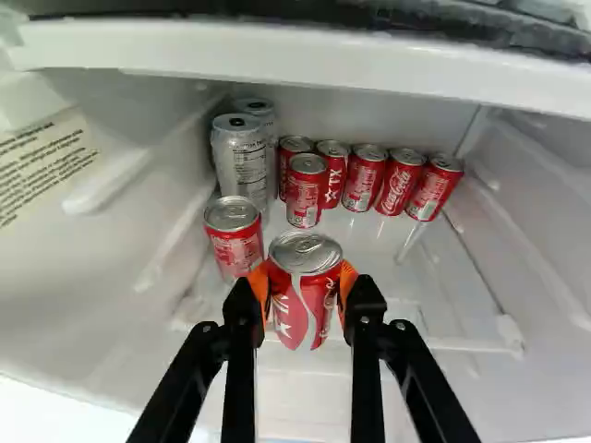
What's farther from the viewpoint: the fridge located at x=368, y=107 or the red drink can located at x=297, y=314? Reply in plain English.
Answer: For the fridge located at x=368, y=107 versus the red drink can located at x=297, y=314, the deeper object is the fridge.
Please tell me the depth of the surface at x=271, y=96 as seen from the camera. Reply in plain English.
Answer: The camera's distance to the surface at x=271, y=96 comes out to 0.320 meters.
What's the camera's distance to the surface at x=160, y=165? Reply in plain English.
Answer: The depth of the surface at x=160, y=165 is 0.189 meters.
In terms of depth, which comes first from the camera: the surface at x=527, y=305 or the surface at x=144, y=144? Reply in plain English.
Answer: Looking at the surface at x=527, y=305 and the surface at x=144, y=144, what sits nearer the lens is the surface at x=144, y=144.
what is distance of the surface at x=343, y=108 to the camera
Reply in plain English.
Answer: The surface at x=343, y=108 is at a depth of 0.326 meters.
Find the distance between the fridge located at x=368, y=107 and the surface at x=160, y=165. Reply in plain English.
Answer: Going straight from the fridge located at x=368, y=107 to the surface at x=160, y=165 covers 0.287 meters.
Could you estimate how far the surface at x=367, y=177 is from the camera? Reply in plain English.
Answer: The range from the camera to the surface at x=367, y=177 is 0.342 meters.
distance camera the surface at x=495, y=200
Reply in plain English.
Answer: The range from the camera to the surface at x=495, y=200 is 0.295 meters.
